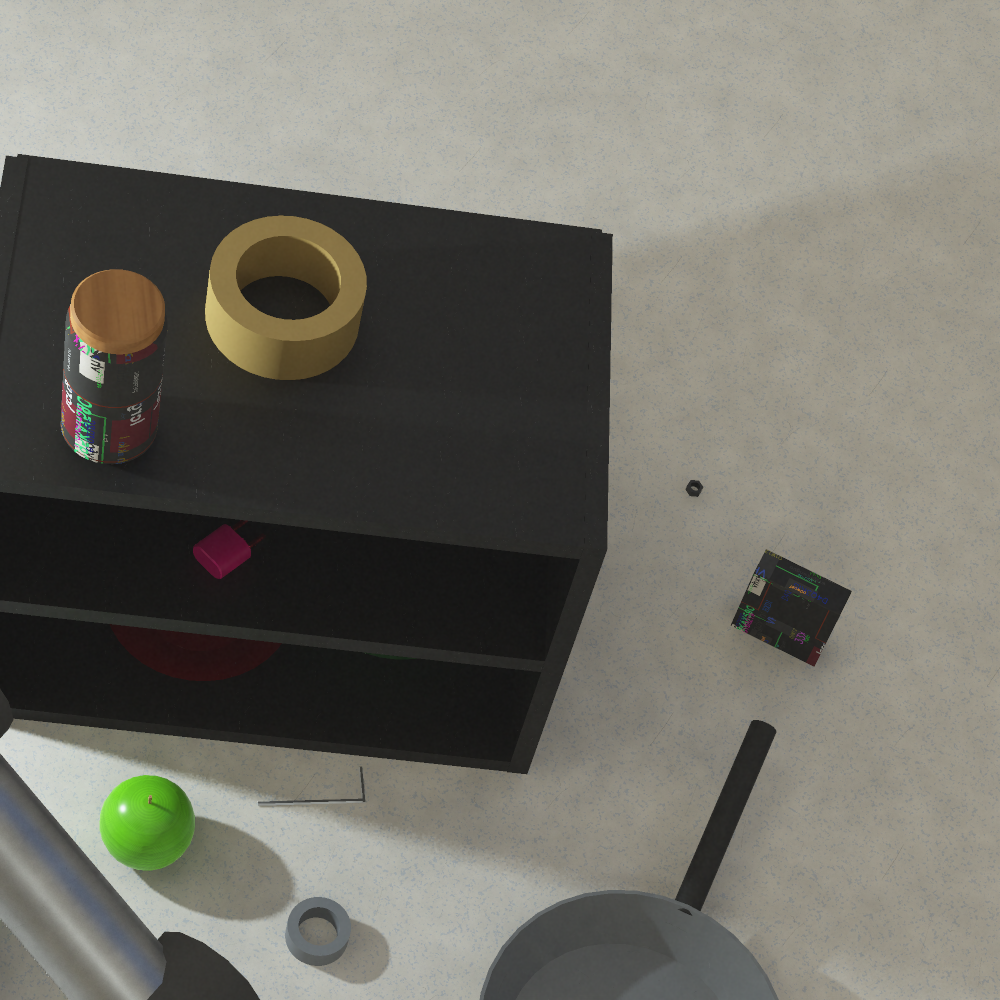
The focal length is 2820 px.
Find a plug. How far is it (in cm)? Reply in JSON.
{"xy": [224, 549], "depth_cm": 212.2}
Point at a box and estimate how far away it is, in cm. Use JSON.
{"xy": [790, 607], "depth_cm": 233.7}
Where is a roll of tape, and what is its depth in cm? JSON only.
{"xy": [296, 259], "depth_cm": 207.3}
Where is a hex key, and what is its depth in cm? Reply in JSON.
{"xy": [323, 801], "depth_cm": 224.0}
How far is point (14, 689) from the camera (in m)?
2.236
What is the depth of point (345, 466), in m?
2.007
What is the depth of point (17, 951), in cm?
213.3
